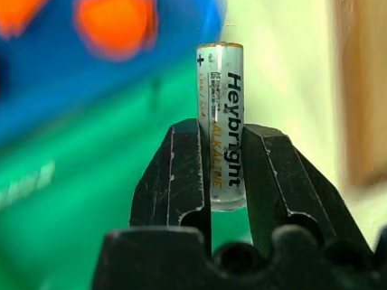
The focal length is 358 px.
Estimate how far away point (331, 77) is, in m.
0.273
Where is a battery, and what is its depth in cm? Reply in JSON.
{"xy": [220, 125], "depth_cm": 10.3}
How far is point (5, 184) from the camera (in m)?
0.150
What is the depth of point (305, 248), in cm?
5.8
